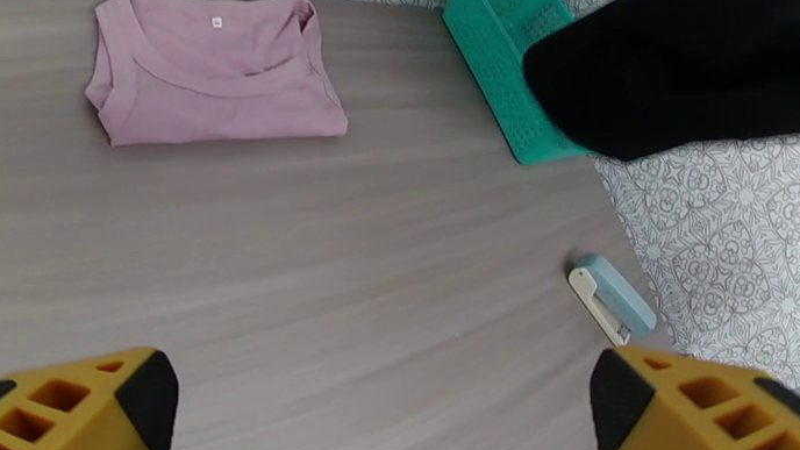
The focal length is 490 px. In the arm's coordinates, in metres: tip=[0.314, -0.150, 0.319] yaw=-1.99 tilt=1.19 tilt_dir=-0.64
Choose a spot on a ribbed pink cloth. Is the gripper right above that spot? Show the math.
Ribbed pink cloth: at (185, 68)
Where the gripper would land: (177, 432)
Offset right in the picture ≈ -0.061 m
Offset up in the picture ≈ 0.328 m
Picture right, in the arm's axes = (cos(yaw), sin(yaw)) = (cos(-1.99), sin(-1.99)) = (-0.407, -0.913)
Picture up, in the arm's axes = (-sin(yaw), cos(yaw)) = (0.913, -0.407)
Move = offset right × picture right + offset up × picture up = -0.061 × (-0.407, -0.913) + 0.328 × (0.913, -0.407) = (0.324, -0.078) m
Goal = tip + move = (0.314, -0.150) + (0.324, -0.078) = (0.638, -0.228) m
Distance to move = √(0.324² + (-0.078)²) = 0.333 m
Lined up (within 0.02 m)? 0.333 ≥ 0.02, so no
